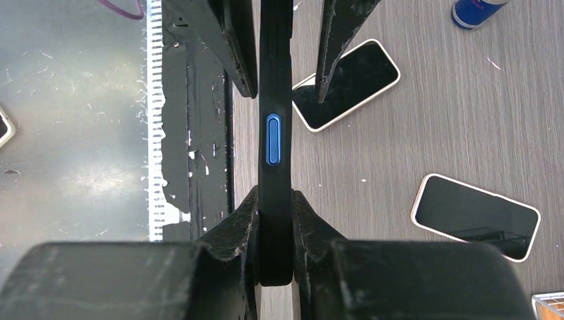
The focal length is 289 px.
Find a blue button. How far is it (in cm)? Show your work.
Pixel: (273, 139)
Endpoints: (273, 113), (273, 165)
Size in pixels = 165 - 113 = 52 px
True size ≈ 1.9 cm
Distance = focal length × true size / size in pixels = 289 × 1.9 / 52 = 10.6 cm
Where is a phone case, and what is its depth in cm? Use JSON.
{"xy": [313, 125], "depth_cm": 41.4}
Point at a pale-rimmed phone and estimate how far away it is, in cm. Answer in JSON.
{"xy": [346, 83], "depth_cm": 41.1}
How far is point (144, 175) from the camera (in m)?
0.451
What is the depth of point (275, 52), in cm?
11.0
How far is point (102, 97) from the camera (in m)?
0.466
